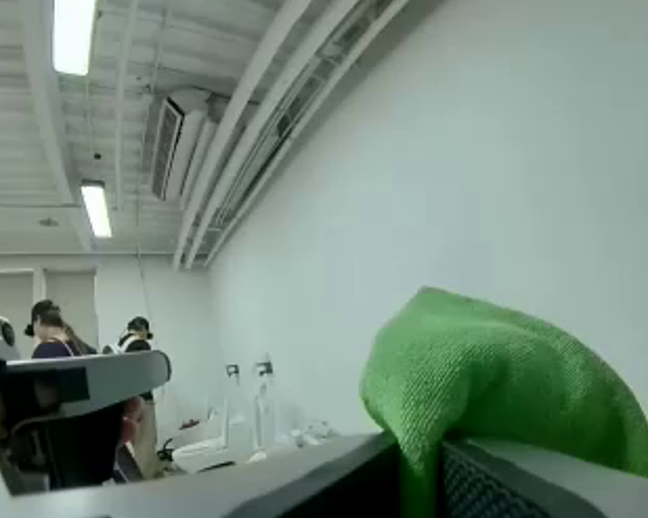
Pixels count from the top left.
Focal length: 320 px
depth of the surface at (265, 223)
272.7 centimetres.
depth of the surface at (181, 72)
197.4 centimetres.
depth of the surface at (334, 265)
175.7 centimetres.
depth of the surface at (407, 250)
124.8 centimetres.
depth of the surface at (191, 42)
177.2 centimetres.
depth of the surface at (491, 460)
6.9 centimetres.
